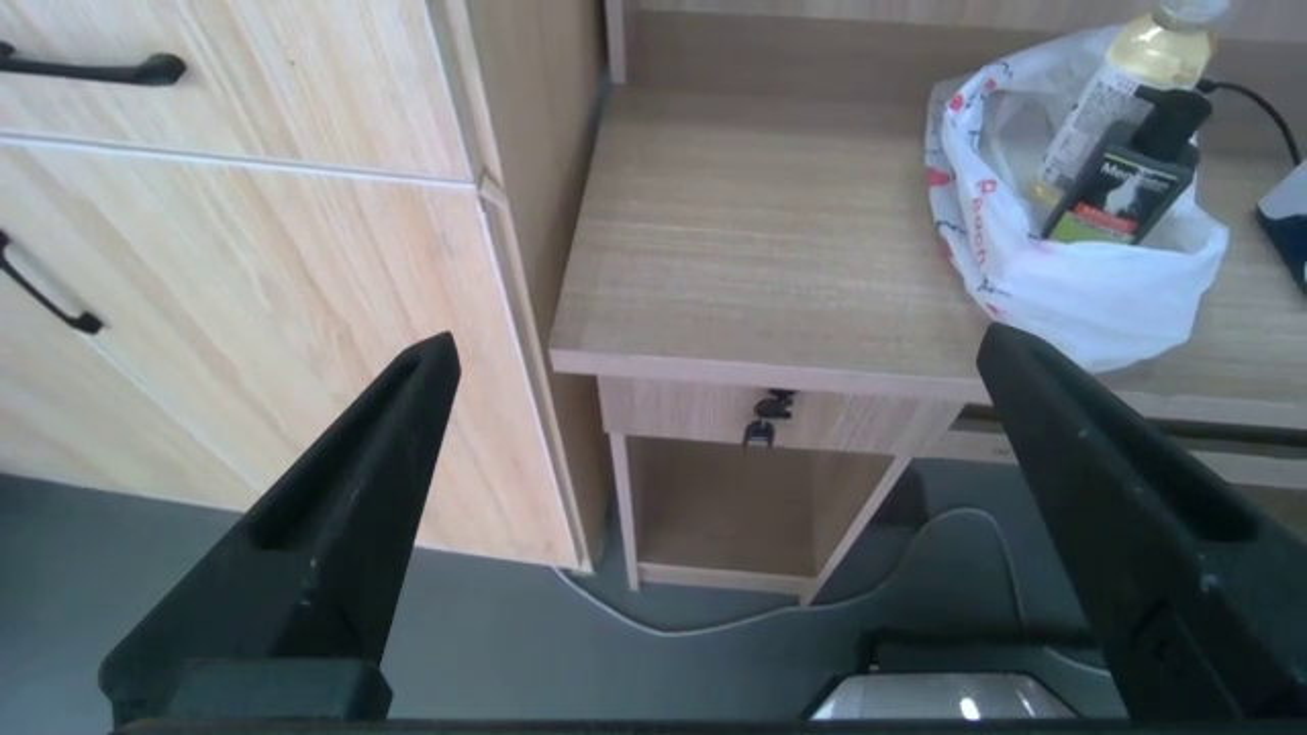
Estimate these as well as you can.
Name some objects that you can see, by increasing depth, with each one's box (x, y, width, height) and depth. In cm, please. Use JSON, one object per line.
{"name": "white plastic bag", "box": [925, 29, 304, 343], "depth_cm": 43.2}
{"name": "wooden cabinet", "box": [0, 0, 609, 568], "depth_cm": 44.1}
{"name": "clear plastic bottle", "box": [1033, 0, 196, 206], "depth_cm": 45.8}
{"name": "wooden cabinet", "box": [551, 0, 756, 600], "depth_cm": 50.6}

